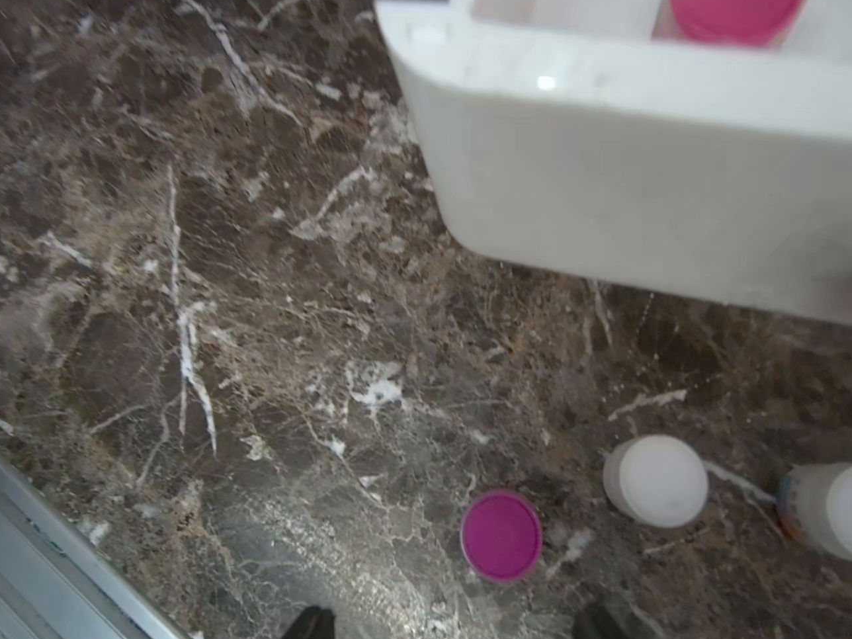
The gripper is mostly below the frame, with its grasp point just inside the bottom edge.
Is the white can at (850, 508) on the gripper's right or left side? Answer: Right.
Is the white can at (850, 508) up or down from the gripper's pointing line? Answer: Down.
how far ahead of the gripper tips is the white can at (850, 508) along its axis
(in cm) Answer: ~6.5 cm.
